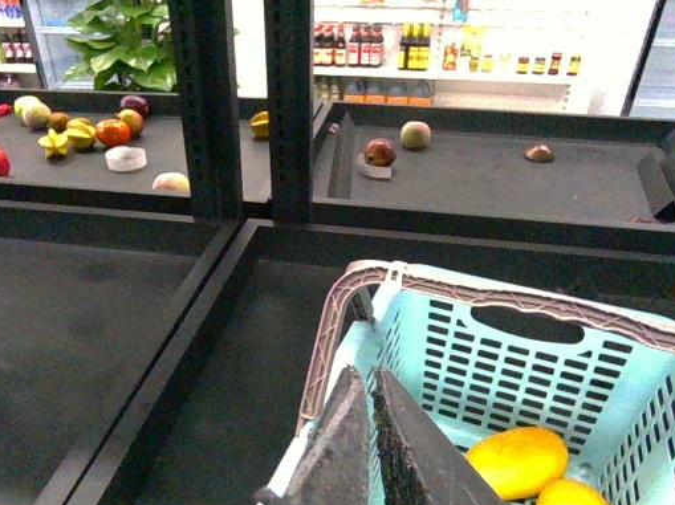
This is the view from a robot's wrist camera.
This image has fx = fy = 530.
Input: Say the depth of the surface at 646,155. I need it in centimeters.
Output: approx. 140.2cm
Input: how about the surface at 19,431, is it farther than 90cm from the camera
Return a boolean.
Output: false
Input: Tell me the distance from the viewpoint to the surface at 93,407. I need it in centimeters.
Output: approx. 62.0cm
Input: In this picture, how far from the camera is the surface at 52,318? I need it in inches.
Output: approx. 30.4in
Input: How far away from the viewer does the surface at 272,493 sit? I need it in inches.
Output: approx. 2.6in
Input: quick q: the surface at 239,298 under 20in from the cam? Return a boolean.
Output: false
